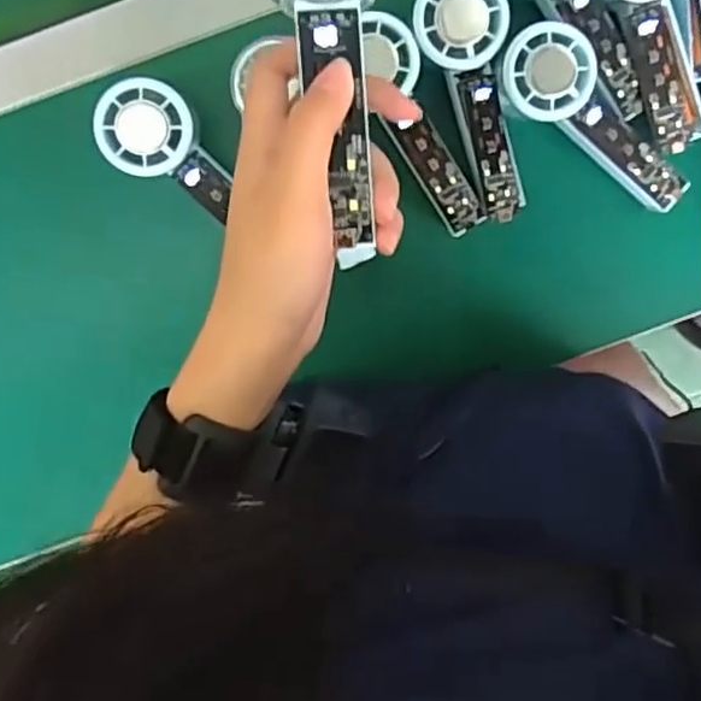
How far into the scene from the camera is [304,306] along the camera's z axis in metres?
0.296

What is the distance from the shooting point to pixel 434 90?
1.608 feet

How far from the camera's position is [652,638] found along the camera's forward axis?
310 mm

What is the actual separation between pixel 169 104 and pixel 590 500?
32.6cm

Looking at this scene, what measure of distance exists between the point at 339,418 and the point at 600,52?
299mm

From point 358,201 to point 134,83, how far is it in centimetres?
22.1

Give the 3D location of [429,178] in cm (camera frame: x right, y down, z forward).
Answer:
(5.1, -11.1, 47.8)

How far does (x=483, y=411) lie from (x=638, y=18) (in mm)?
264

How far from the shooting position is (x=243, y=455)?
1.019ft

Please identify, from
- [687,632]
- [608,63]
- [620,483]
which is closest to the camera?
[687,632]

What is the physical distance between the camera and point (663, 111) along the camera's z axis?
46.8 centimetres

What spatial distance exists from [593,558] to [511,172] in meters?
0.248

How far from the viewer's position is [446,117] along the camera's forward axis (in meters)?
0.494

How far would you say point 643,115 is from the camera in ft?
1.546

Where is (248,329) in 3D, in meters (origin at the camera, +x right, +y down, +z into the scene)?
(-0.039, -0.009, 0.291)

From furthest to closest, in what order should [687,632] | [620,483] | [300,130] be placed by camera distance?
[620,483] > [687,632] > [300,130]

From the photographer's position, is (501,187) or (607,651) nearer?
(607,651)

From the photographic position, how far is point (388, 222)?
306mm

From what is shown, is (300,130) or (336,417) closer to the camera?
(300,130)

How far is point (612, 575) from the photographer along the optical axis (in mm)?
332

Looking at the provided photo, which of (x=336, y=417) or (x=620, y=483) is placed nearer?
(x=336, y=417)

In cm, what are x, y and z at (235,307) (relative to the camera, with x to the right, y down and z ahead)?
(-4.4, -1.7, 29.3)
